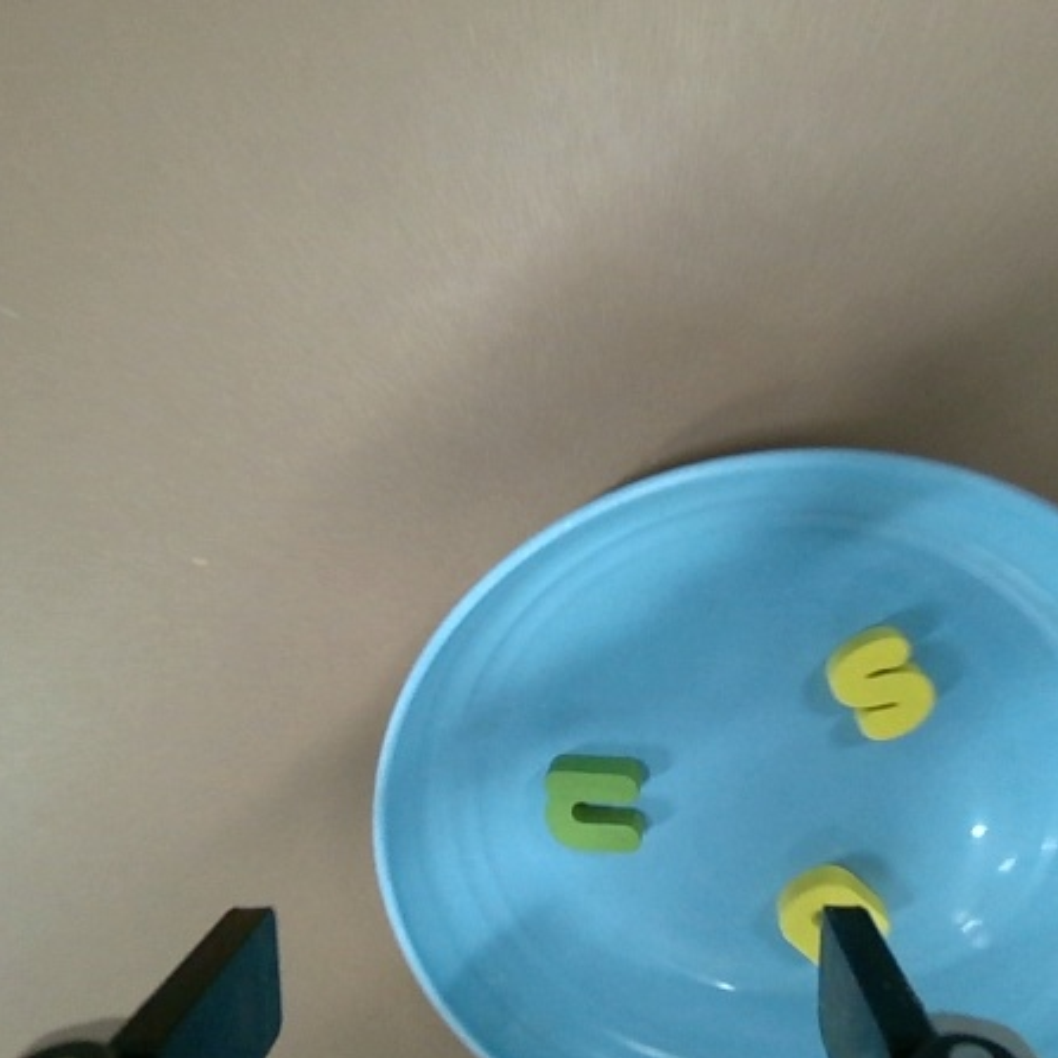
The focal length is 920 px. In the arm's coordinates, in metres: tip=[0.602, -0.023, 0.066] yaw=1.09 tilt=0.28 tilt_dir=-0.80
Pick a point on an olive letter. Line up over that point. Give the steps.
Olive letter: pixel (598, 800)
Going straight down, the gripper lands at: (590, 740)
Gap right in the picture ≈ 0.001 m
Gap up in the picture ≈ -0.017 m
Picture right, in the arm's axes = (cos(yaw), sin(yaw)) = (cos(1.09), sin(1.09)) = (0.462, 0.887)
Picture up, in the arm's axes = (-sin(yaw), cos(yaw)) = (-0.887, 0.462)
Move = gap right × picture right + gap up × picture up = 0.001 × (0.462, 0.887) + (-0.017) × (-0.887, 0.462) = (0.016, -0.007) m
New position = tip + move = (0.602, -0.023) + (0.016, -0.007) = (0.618, -0.030) m
Length of the move = √(0.016² + (-0.007)²) = 0.017 m
Lined up already (within 0.02 m)? 0.017 < 0.02, so yes
